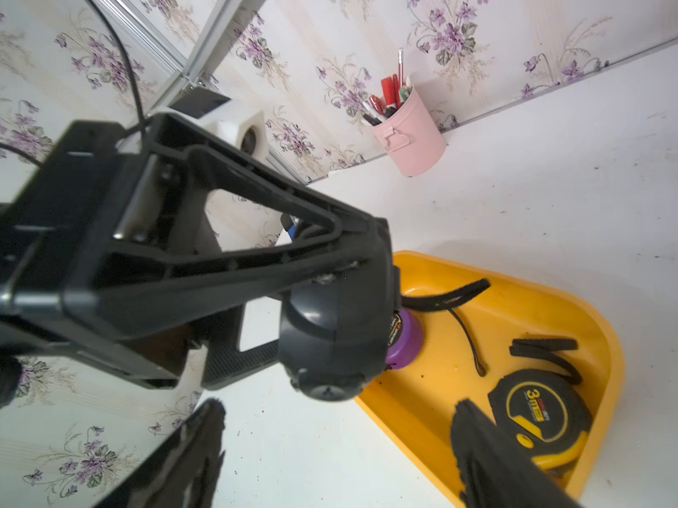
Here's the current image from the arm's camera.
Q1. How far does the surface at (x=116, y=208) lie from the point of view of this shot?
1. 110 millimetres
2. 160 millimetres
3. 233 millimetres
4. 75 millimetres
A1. 4.

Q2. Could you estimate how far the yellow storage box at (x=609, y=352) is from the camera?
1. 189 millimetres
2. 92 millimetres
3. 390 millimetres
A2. 1.

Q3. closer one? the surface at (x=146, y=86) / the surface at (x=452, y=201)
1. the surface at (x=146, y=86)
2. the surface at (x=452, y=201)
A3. 2.

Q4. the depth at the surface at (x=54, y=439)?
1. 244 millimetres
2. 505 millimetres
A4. 2.

